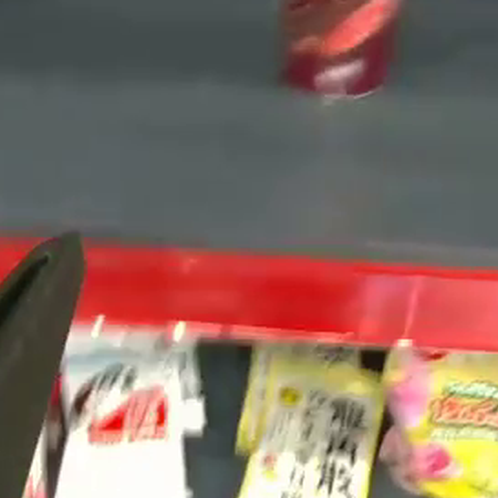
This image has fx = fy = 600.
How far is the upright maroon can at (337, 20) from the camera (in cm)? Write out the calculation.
Real size: about 6.3 cm
Opposite edges: (283, 20), (396, 20)
Size in the image = 396 - 283 = 113 px
Depth = focal length * real size / size in the image = 600 * 6.3 / 113 = 33.5 cm
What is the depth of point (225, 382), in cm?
72.0
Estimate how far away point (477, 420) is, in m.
0.550
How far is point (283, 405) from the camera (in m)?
0.667
